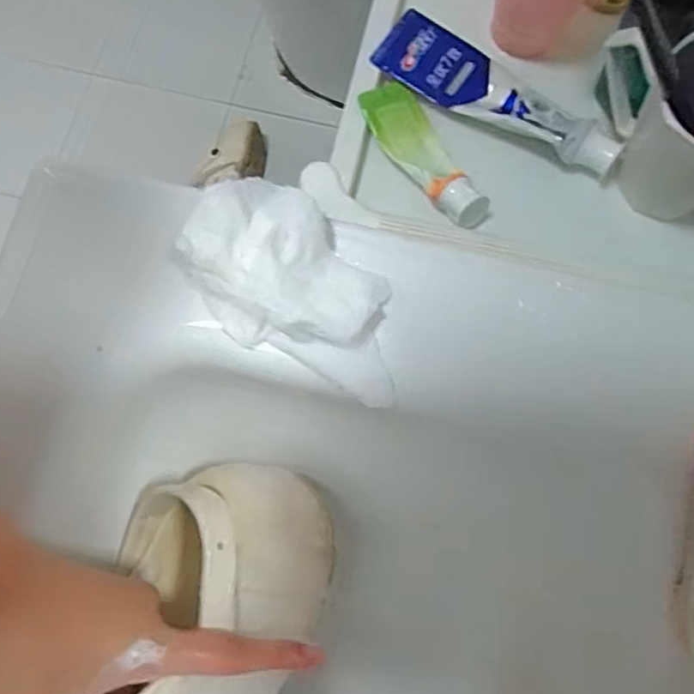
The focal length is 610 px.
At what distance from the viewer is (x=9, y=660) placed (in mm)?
248

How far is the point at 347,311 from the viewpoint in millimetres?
301

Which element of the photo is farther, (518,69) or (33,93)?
(33,93)

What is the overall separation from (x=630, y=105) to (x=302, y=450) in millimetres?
319

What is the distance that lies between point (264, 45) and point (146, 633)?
1234 millimetres

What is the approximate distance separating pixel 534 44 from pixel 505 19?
3.1 centimetres

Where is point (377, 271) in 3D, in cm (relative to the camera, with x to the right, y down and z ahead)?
(1.7, -4.0, 32.1)

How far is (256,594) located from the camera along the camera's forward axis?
12.31 inches

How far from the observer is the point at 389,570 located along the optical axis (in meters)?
0.400

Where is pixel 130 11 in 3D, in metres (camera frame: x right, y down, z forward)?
(-0.481, -0.750, 1.381)

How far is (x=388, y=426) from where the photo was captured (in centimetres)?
34.8

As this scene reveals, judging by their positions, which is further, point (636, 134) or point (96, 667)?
point (636, 134)

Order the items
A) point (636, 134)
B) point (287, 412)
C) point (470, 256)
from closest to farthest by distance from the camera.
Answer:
point (470, 256), point (287, 412), point (636, 134)

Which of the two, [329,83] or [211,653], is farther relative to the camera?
[329,83]

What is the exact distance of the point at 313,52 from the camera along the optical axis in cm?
119.5

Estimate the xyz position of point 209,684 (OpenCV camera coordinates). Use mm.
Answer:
(-65, 160, 300)

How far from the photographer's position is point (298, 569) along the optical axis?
0.325 m

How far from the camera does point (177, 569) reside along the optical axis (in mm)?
365

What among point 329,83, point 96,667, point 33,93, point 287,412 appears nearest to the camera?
point 96,667

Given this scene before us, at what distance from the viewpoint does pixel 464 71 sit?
1.474 feet

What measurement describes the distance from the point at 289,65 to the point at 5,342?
106.8 cm

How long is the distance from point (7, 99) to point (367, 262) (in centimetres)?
141.3

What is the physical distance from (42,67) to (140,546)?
133.0 centimetres
